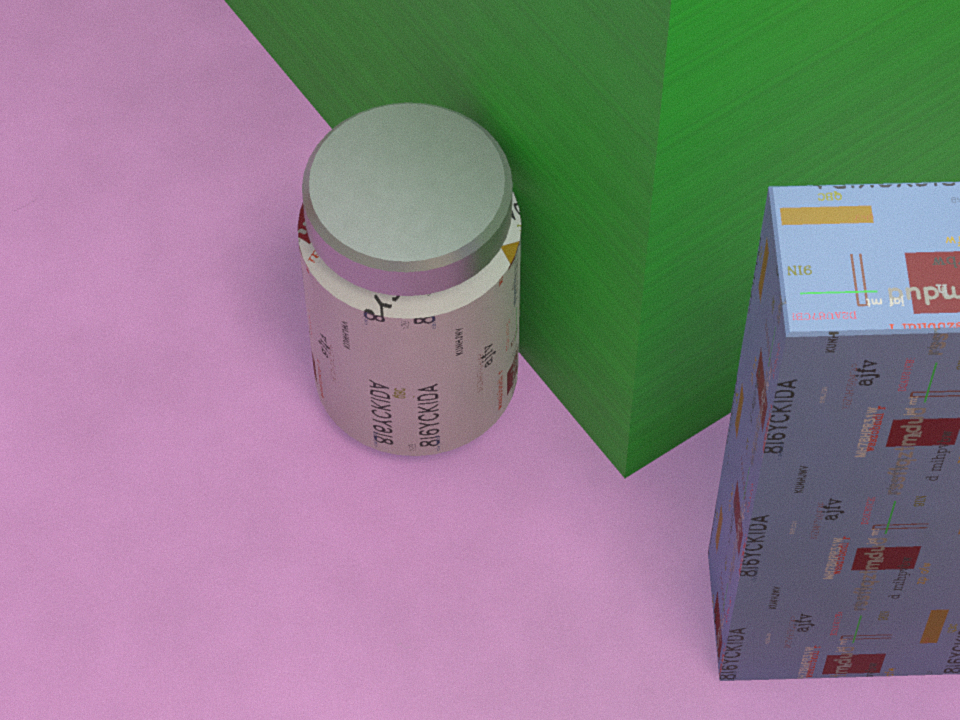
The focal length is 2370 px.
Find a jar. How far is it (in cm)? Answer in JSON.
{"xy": [411, 277], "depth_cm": 61.1}
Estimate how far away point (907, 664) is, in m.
0.65
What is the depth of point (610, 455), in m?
0.69
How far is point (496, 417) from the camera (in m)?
0.69
